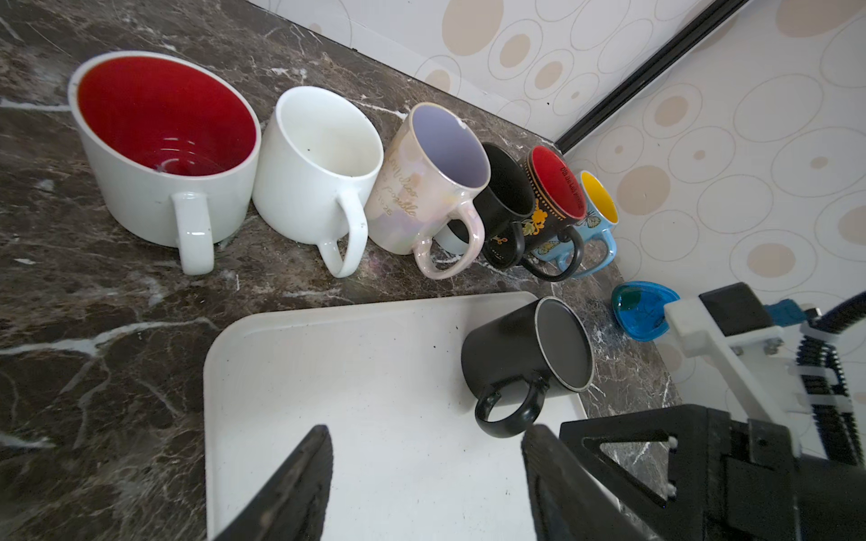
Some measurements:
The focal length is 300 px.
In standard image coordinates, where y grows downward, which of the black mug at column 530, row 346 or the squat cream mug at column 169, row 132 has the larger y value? The black mug.
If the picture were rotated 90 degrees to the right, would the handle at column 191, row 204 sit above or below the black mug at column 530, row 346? Above.
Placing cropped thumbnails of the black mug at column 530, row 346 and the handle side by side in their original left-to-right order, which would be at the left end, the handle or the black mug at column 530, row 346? The handle.
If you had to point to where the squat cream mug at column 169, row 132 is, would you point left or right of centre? Left.
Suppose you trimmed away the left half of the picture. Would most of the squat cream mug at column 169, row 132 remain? No.
